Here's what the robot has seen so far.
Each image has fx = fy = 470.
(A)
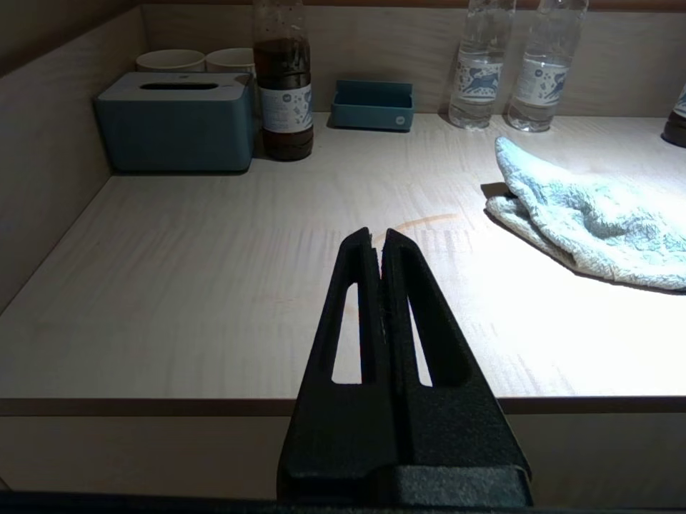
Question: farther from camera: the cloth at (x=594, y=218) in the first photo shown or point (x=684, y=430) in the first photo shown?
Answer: The cloth at (x=594, y=218) in the first photo shown lies farther out.

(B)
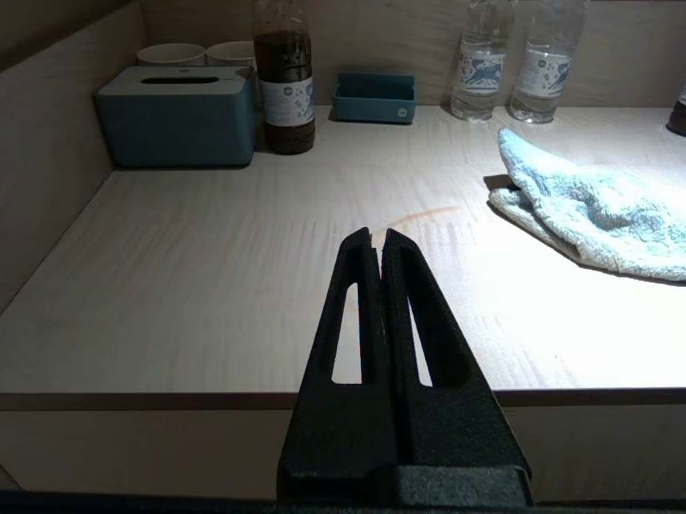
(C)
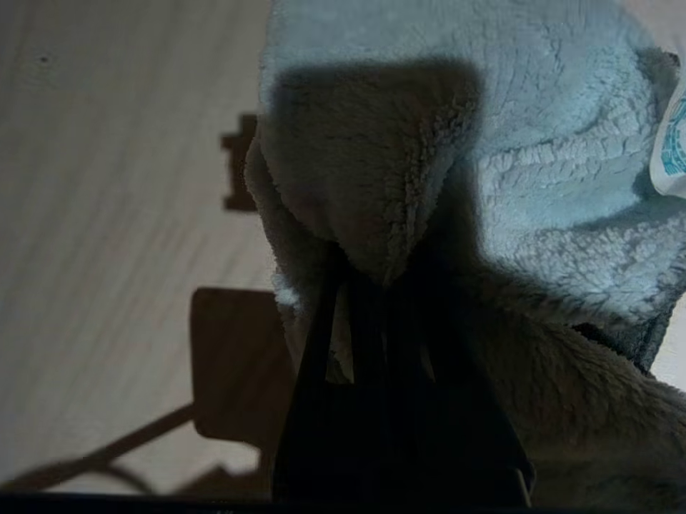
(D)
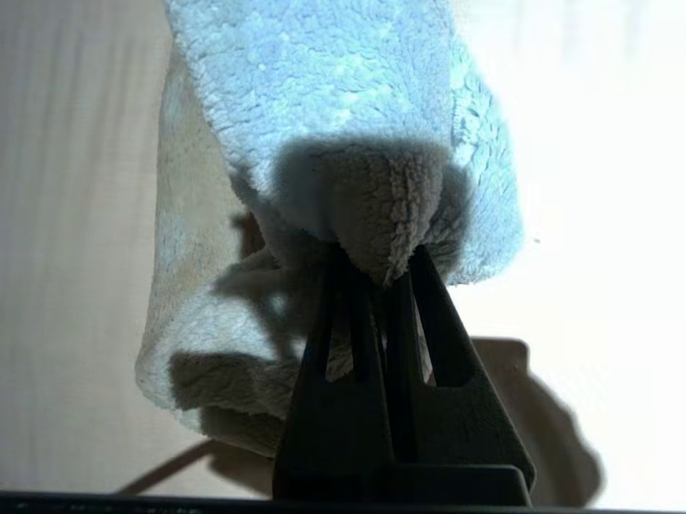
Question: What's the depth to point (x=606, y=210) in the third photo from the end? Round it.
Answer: Depth: 42 cm.

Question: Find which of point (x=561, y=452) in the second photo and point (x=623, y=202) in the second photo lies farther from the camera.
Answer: Point (x=623, y=202) in the second photo lies farther out.

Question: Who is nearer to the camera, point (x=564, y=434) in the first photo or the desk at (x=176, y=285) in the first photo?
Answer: Point (x=564, y=434) in the first photo, by the look of it.

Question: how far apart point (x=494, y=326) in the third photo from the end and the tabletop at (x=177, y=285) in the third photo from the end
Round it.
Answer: About 26 cm.

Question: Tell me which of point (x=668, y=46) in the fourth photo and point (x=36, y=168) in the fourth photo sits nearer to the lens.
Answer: Point (x=668, y=46) in the fourth photo, it seems.

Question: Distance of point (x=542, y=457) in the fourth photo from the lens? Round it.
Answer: Its depth is about 17 cm.

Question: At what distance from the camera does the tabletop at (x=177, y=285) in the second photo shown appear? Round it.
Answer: It's 39 cm away.

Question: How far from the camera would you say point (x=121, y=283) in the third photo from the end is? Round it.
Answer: Around 39 cm.

